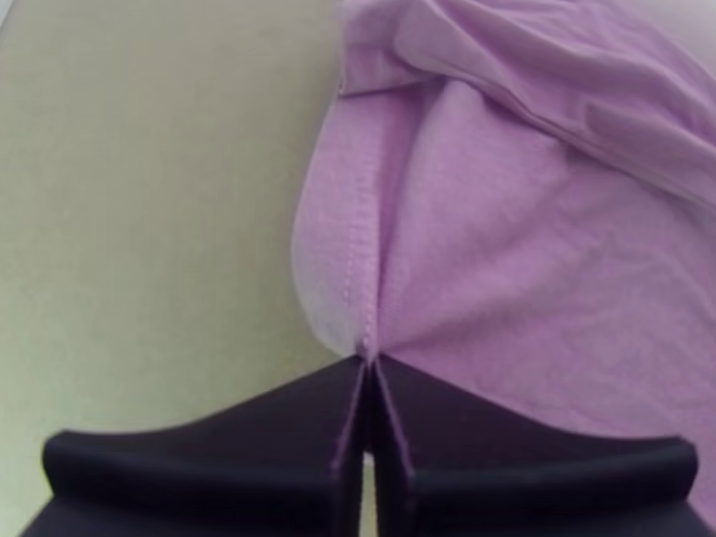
**Question:** What depth would a depth sensor at the camera report for the spot at (494, 162)? Use centimetres. Tell me briefly.
**Answer:** About 18.9 centimetres from the camera.

**Question:** Let me know the depth of the spot at (25, 162). Use centimetres. Tell me briefly.
**Answer:** It's roughly 19.2 centimetres from the lens.

**Question:** How far off is the spot at (153, 28) from whoever took this picture? Use centimetres. Tell me briefly.
**Answer:** Estimated at 20.4 centimetres.

**Question:** Give me the range from the camera to the spot at (140, 287). Use centimetres. Tell me briefly.
**Answer:** 19.4 centimetres, roughly.

**Question:** Estimate the distance from the camera to the spot at (79, 17). Use centimetres. Tell me briefly.
**Answer:** Estimated at 20.0 centimetres.

**Question:** Could you tell me how far apart the spot at (153, 28) and the spot at (140, 287) really are? Use centimetres. Tell me briefly.
**Answer:** About 13.1 centimetres.

**Question:** Can you tell how far the spot at (635, 14) is from the camera? Use centimetres. Tell me briefly.
**Answer:** About 20.3 centimetres.

